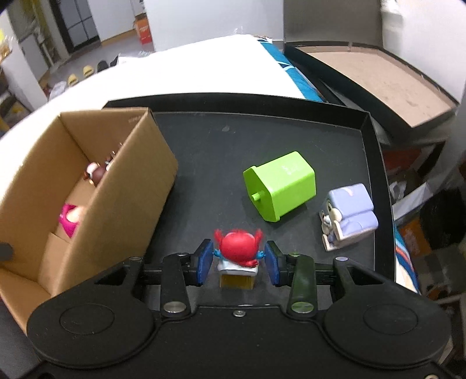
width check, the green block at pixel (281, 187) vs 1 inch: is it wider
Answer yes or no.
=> yes
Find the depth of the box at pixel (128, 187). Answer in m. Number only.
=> 0.146
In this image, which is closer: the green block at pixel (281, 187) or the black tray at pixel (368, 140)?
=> green block
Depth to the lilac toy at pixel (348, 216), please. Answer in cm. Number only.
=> 16.5
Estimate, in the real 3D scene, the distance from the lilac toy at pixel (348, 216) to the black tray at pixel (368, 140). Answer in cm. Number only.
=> 13.7
